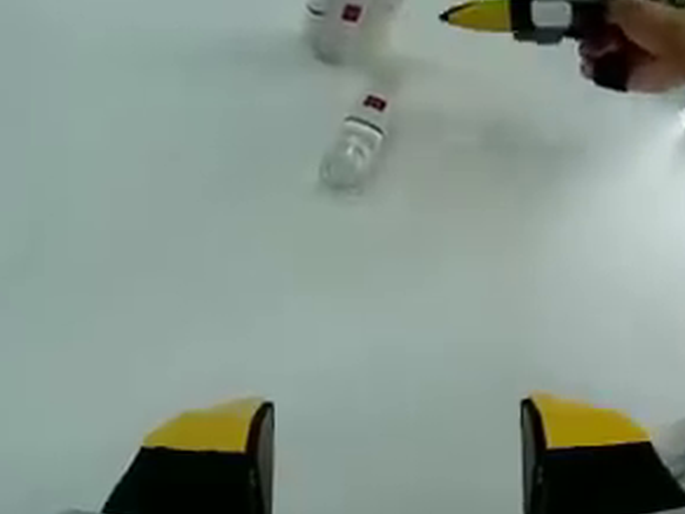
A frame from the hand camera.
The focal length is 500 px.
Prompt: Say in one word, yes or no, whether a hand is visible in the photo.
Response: Yes

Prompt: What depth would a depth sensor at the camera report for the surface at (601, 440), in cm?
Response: 8.6

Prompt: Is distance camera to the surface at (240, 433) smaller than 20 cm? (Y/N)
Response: Y

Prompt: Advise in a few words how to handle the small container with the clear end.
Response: Grip it gently around its sides.

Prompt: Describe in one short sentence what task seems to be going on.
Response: A gripper seems to be getting ready to pick up a small bottle from a white surface.

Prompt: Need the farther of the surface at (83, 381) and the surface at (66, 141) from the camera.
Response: surface at (66, 141)

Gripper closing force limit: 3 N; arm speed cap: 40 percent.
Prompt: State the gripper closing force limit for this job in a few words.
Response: 3 N

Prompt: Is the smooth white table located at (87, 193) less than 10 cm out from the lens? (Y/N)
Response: N

